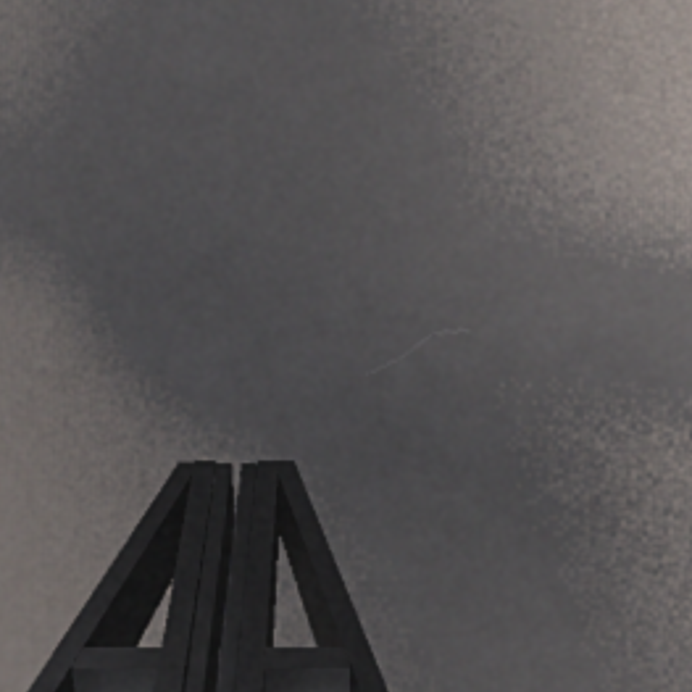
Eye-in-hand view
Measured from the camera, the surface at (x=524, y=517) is 0.142 meters away.
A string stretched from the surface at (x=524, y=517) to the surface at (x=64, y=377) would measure 0.064 meters.
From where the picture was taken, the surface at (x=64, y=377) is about 0.157 meters away.
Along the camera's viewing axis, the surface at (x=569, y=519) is 0.140 meters out.
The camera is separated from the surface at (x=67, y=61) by 0.142 meters.
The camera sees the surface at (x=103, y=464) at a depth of 0.160 meters.
